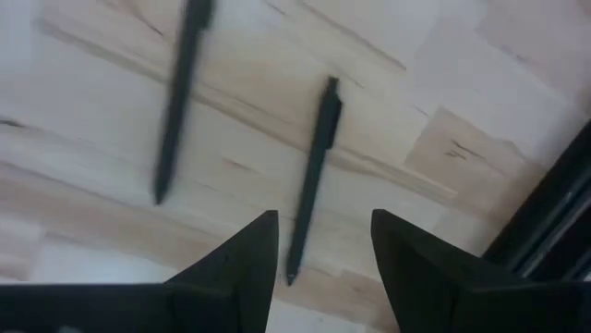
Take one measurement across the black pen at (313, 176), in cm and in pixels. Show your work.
Actual size ≈ 14.6 cm
Endpoints: (289, 284), (337, 78)
Apparent size = √((337 − 289)² + (284 − 78)²) = 212 px
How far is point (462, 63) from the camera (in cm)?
18.0
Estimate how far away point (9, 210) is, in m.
0.176
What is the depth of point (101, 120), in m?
0.166
